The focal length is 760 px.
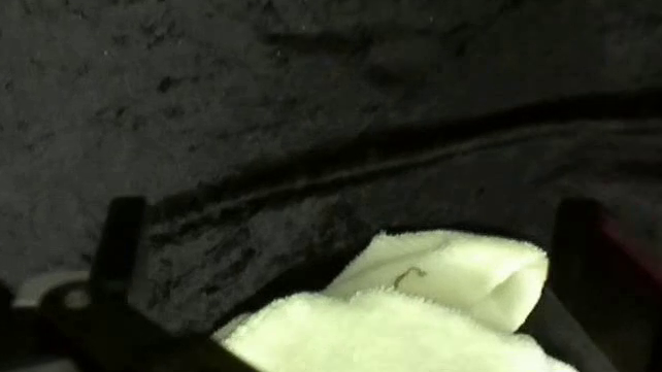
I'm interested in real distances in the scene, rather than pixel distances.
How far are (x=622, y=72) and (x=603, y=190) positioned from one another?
0.05m

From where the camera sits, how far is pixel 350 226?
1.191 feet

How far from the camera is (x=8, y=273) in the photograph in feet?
1.20

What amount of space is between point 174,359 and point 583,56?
284 millimetres

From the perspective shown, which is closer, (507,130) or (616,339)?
(616,339)

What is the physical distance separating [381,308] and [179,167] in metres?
0.11

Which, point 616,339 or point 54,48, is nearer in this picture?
point 616,339

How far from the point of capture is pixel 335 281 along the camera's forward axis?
1.202ft

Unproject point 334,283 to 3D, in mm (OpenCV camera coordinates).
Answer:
(1, 46, 366)

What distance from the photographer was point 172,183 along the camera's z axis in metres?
0.35

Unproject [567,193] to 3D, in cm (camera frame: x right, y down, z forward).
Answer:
(10.3, 0.2, 35.9)

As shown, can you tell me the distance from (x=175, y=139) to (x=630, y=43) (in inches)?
7.82

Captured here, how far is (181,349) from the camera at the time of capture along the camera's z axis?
9.5 centimetres

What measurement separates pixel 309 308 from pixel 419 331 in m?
0.05

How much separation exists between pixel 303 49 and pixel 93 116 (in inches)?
4.01

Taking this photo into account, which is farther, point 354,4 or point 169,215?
point 169,215

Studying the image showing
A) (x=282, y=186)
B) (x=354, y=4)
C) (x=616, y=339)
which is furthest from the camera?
(x=282, y=186)

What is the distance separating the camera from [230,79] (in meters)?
0.33

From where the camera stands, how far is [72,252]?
36.4 centimetres

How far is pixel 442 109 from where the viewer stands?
343 mm

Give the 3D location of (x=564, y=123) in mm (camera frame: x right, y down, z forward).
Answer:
(99, -28, 347)

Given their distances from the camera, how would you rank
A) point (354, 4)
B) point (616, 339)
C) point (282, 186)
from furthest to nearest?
point (282, 186) > point (354, 4) > point (616, 339)

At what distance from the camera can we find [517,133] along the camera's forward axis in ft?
1.14
